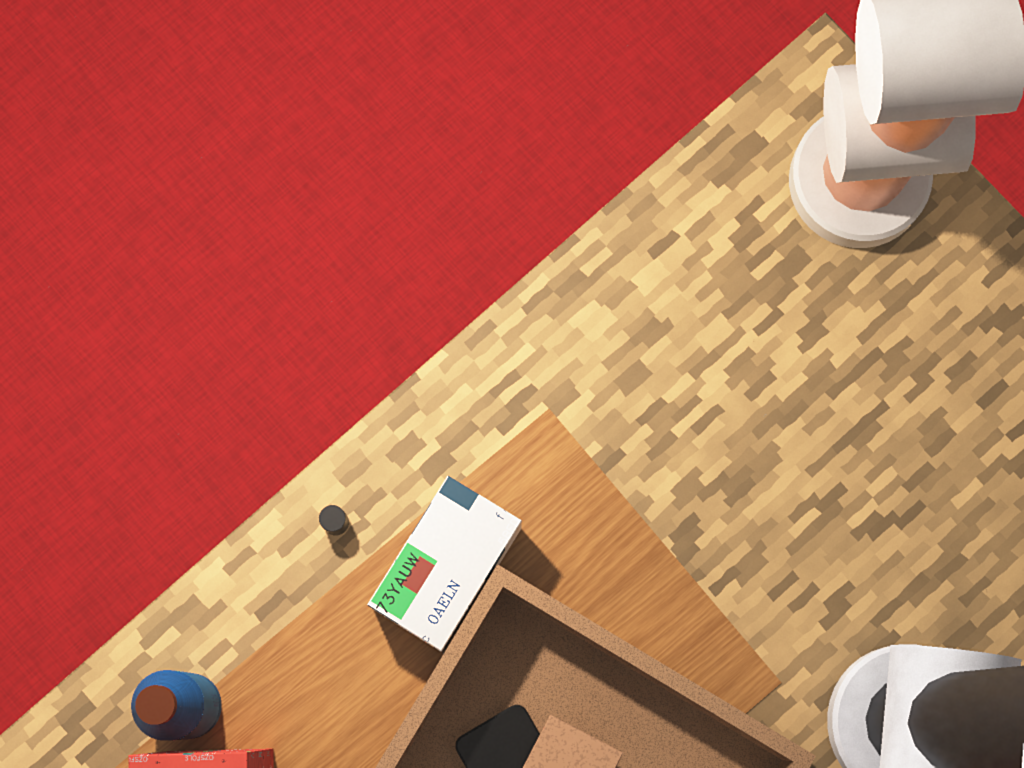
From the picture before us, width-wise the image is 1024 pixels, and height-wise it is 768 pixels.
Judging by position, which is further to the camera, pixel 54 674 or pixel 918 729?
pixel 54 674

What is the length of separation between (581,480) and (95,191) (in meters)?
1.09

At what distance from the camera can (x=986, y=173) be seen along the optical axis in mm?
2565

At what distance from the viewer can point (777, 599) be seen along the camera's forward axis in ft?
5.55

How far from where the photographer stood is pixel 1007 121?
8.452 feet

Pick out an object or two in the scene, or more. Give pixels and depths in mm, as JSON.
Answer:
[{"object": "cylinder", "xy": [333, 520], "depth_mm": 1666}]

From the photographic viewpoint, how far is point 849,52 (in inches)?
69.83

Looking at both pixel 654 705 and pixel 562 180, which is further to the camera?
pixel 562 180

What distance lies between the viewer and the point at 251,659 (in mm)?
1684

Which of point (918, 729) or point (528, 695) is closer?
point (918, 729)

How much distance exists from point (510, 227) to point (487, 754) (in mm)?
1030

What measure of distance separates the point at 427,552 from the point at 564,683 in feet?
0.56

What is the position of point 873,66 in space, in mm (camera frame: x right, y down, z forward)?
(257, -225, 1404)

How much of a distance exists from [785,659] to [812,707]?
0.151 ft

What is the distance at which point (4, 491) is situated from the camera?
2.50 meters

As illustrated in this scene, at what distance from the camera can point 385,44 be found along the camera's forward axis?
2.59 m

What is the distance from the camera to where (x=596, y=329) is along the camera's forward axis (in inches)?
68.18

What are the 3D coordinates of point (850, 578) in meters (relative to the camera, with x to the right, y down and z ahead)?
(0.290, 0.167, 1.696)
